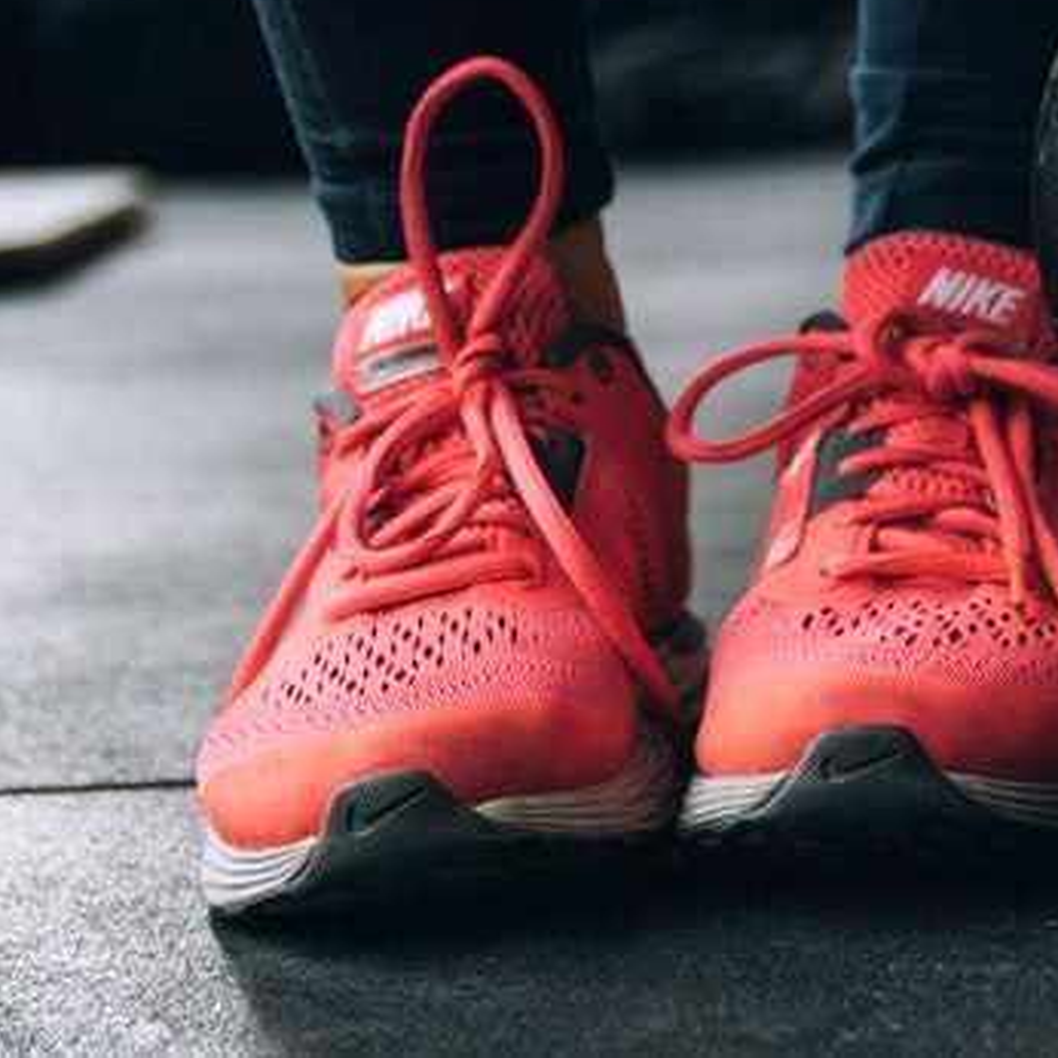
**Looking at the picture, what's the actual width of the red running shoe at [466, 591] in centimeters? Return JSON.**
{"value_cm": 9.6}

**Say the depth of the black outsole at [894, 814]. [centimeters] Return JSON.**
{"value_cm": 70.4}

